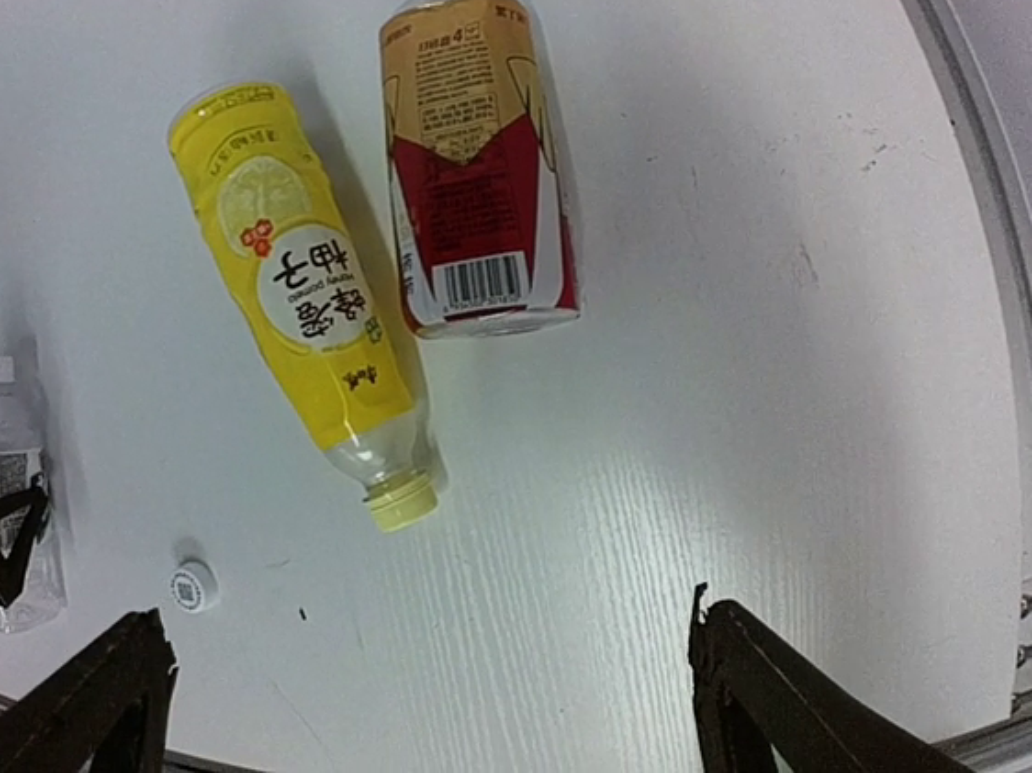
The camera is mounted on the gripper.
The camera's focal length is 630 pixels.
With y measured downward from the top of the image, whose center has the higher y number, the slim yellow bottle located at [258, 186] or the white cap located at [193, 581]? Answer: the white cap
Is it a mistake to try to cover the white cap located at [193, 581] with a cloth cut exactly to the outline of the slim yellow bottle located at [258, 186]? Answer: no
